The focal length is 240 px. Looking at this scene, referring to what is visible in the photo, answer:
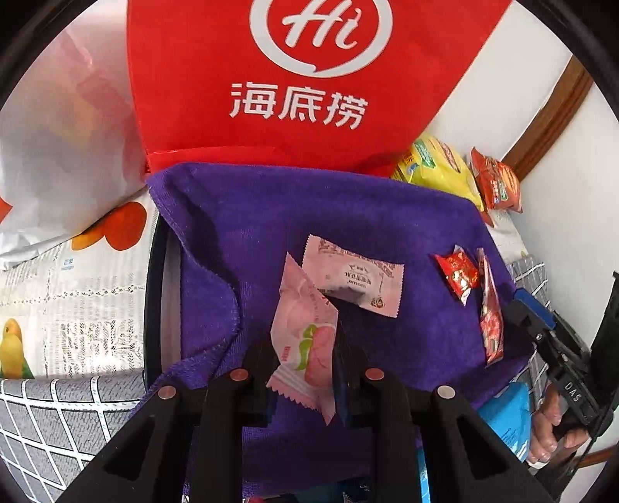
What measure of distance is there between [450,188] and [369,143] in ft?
0.47

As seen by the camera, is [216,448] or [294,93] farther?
[294,93]

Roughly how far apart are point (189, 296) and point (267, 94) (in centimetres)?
13.9

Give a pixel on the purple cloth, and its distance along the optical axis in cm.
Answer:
(251, 224), 17.5 cm

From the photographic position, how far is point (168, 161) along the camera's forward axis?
143mm

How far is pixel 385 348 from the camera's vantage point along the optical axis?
158 mm

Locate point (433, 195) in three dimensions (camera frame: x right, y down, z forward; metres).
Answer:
(0.137, -0.077, 0.218)

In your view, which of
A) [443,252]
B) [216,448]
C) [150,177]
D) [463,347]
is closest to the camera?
[216,448]

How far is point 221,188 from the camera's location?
161 millimetres

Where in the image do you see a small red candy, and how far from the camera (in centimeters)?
(459, 272), 18.7 centimeters

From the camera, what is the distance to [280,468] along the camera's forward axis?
0.335 feet

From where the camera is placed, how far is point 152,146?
129mm

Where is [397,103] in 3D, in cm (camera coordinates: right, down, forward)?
(6.9, -12.3, 13.5)

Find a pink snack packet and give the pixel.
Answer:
(305,340)

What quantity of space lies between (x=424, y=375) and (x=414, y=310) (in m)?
0.05

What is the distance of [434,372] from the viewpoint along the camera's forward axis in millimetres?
158

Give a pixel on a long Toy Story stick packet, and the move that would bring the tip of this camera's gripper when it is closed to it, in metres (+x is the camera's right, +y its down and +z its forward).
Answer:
[490,313], offset (0.188, 0.011, 0.054)

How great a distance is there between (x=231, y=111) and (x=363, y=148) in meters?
0.11

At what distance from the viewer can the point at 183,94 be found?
0.338 feet

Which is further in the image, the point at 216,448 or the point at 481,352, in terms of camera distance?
the point at 481,352

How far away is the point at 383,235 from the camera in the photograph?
8.02 inches
